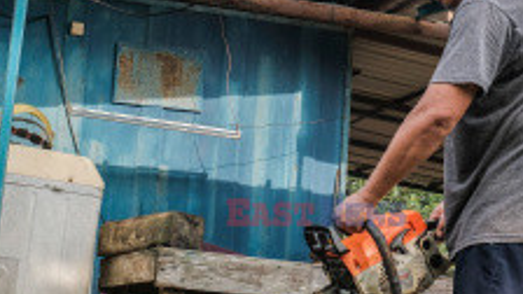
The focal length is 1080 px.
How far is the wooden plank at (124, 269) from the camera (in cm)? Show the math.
Endpoints: (99, 274), (155, 265)
True size ~ 31.7 cm
Apparent size = sqrt((155 - 99)**2 + (274 - 265)**2) = 57 px
Distance = focal length * true size / apparent size = 1080 * 31.7 / 57 = 600.6 cm
